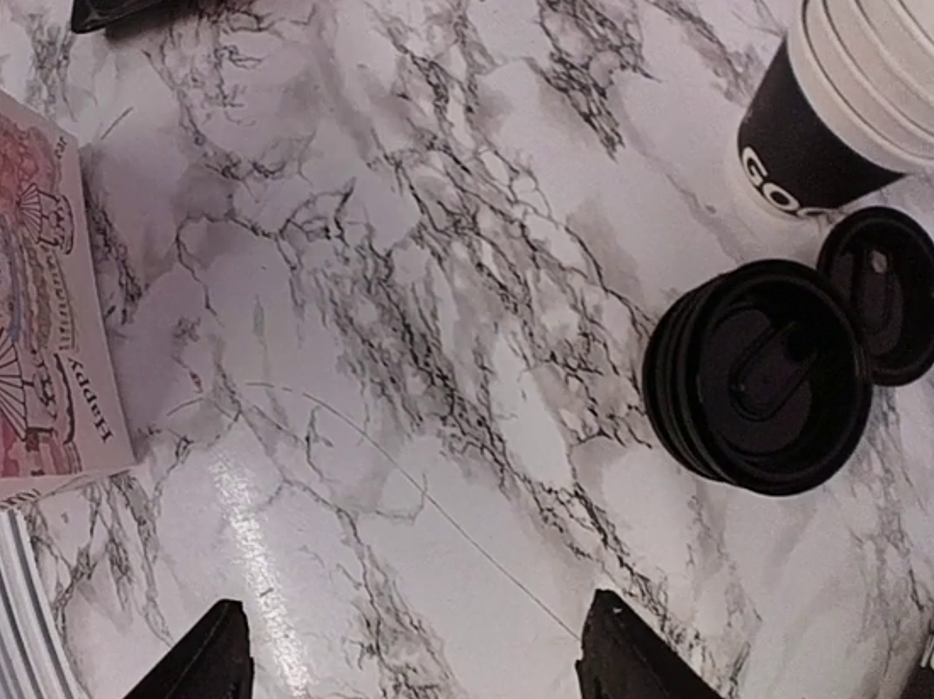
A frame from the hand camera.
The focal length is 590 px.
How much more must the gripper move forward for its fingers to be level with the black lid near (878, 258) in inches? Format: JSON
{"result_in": 6.8}

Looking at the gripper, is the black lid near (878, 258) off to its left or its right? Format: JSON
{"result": "right"}

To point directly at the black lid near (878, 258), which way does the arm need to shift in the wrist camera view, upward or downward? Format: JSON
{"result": "up"}

